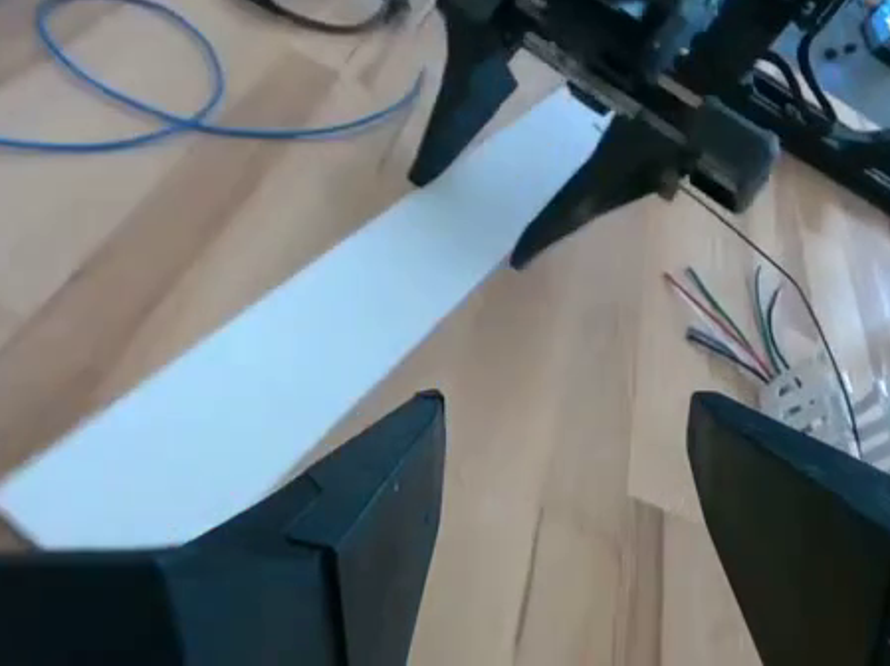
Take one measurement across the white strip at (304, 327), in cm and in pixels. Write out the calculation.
Actual size ≈ 5.3 cm
Edge pixels: (276, 287), (356, 401)
Size in the image = √((356 - 276)² + (401 - 287)²) = 139 px
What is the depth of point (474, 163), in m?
0.341
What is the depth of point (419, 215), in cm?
30.1
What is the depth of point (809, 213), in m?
0.501
